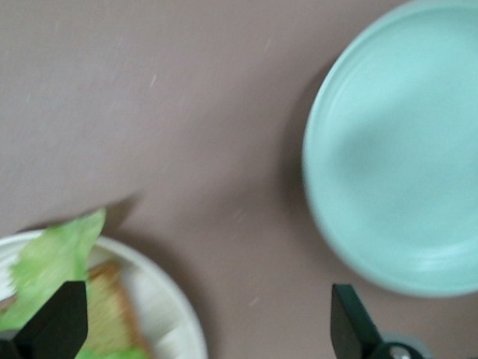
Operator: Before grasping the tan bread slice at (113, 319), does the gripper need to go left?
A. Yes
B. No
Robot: A. Yes
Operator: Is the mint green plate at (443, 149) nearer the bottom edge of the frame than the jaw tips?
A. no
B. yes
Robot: A. no
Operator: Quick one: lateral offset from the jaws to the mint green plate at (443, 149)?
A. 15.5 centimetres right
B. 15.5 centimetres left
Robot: A. 15.5 centimetres right
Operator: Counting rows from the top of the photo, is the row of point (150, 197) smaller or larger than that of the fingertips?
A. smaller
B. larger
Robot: A. smaller
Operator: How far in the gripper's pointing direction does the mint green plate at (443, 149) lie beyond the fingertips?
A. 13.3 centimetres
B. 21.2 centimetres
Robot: A. 13.3 centimetres
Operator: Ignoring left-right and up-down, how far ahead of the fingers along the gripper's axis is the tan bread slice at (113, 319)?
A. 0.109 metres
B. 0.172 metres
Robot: A. 0.109 metres
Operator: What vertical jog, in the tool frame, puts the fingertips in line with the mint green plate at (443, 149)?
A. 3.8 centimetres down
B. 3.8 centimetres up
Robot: B. 3.8 centimetres up
